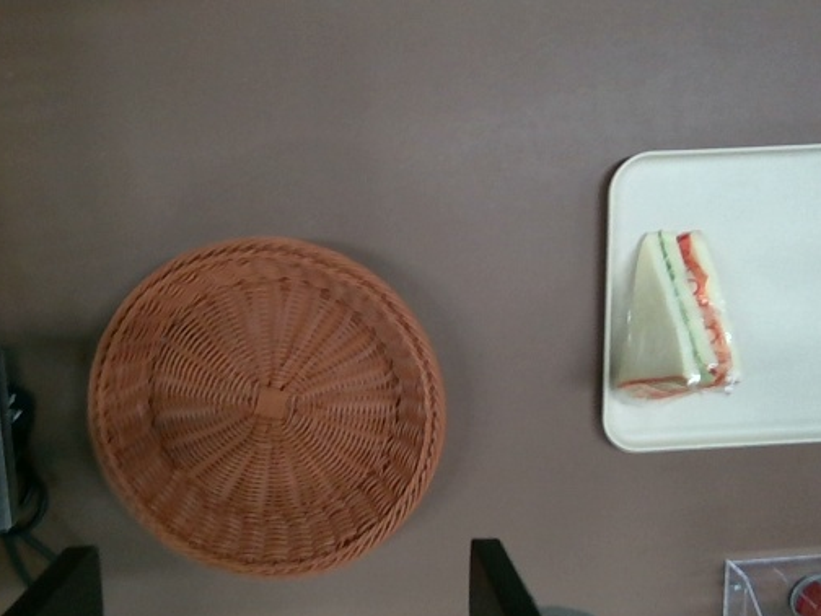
Is the cream-beige rectangular tray near (795, 219) less or more of a hazard to an arm working on the left side of the view than to one on the right?
Answer:
Less
Would a gripper entering from the left border of the photo reach the round reddish-brown wicker basket near (266, 403) sooner than one entering from the right border?
Answer:
Yes
